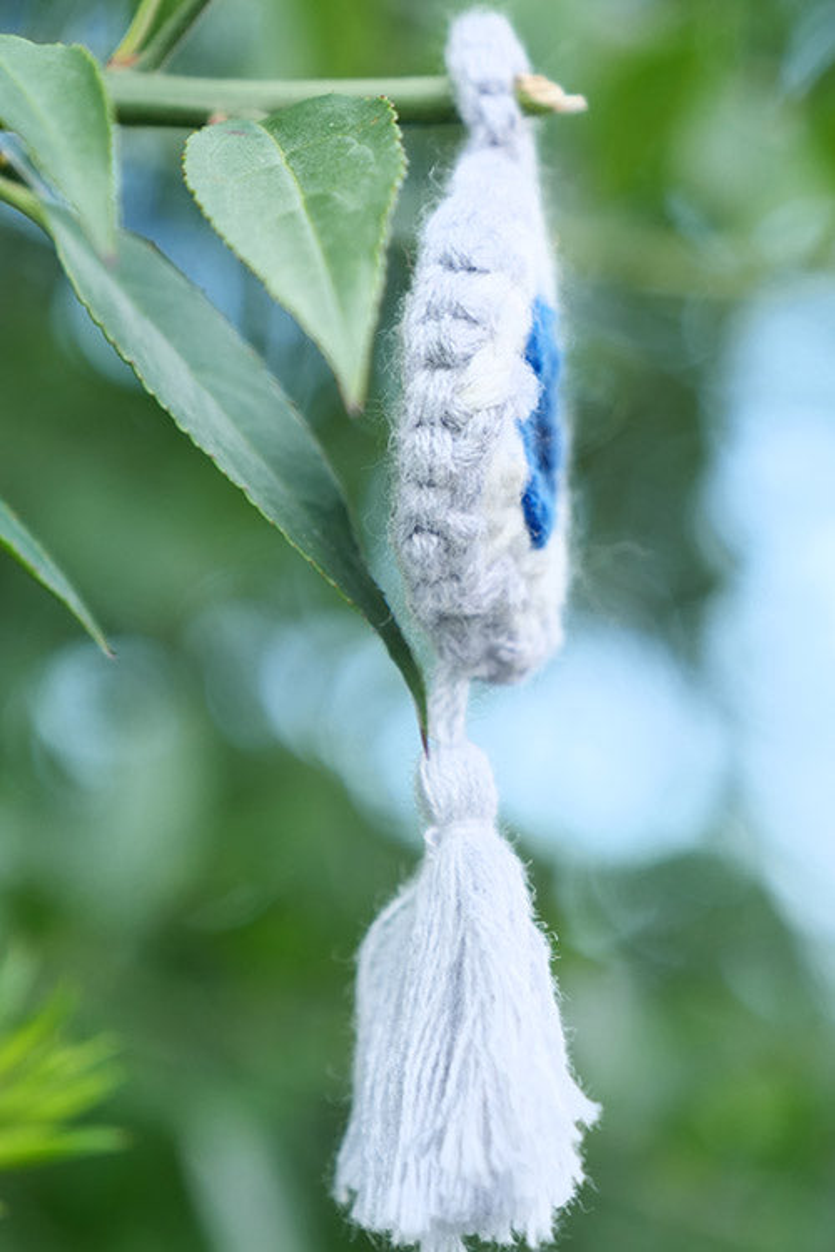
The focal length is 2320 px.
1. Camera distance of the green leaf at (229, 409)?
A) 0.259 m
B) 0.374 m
A
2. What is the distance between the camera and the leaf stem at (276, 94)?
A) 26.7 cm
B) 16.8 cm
A
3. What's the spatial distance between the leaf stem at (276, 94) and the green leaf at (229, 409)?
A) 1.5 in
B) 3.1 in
A
